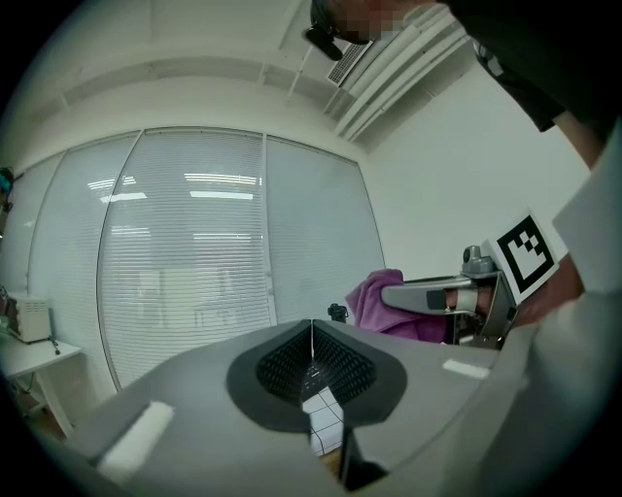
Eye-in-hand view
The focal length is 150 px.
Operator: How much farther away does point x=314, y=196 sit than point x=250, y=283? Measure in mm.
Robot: The front-to-back separation from point x=250, y=283 back to point x=314, y=196 is 361 millimeters.
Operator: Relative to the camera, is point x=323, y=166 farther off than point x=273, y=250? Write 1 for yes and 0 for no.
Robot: 1
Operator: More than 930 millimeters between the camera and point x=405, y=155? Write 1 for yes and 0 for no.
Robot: 1
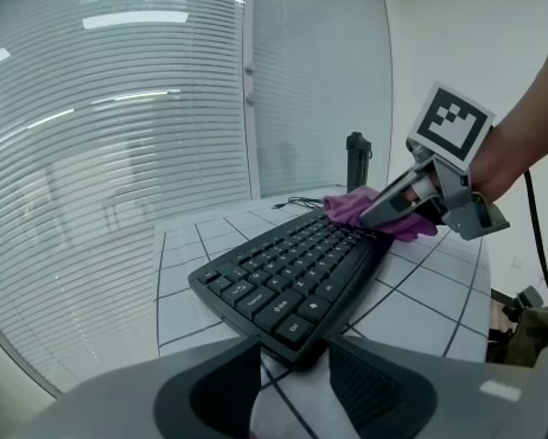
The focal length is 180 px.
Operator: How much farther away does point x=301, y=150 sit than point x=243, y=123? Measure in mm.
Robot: The front-to-back separation from point x=243, y=123 back to point x=301, y=150 is 147 millimeters.
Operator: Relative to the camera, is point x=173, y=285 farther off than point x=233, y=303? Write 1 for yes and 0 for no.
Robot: 1
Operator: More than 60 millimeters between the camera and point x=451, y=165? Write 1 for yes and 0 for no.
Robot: 1
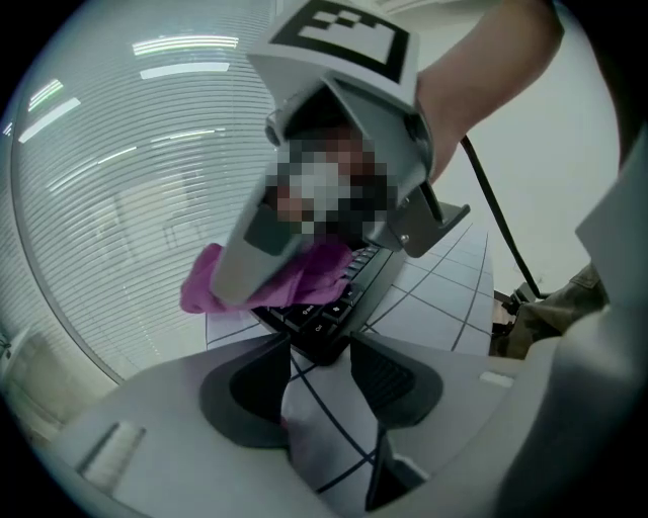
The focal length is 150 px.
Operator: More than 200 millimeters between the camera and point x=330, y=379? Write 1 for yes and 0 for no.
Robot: 0
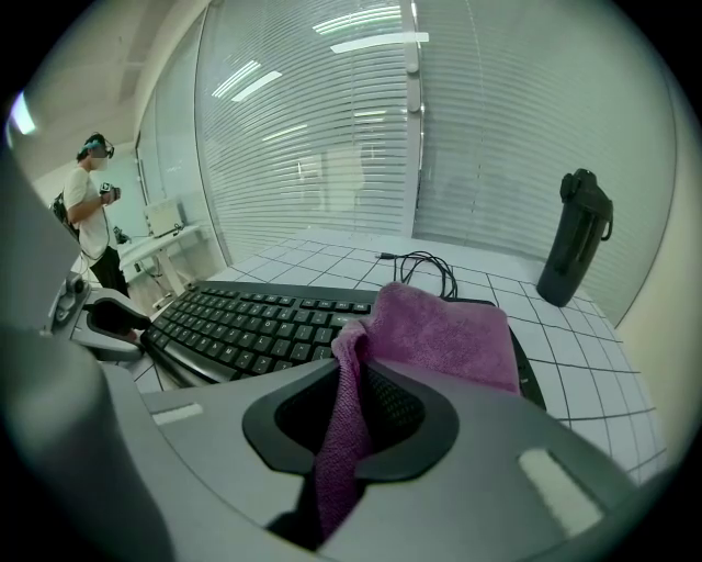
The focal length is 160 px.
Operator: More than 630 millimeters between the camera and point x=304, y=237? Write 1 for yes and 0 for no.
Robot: 0
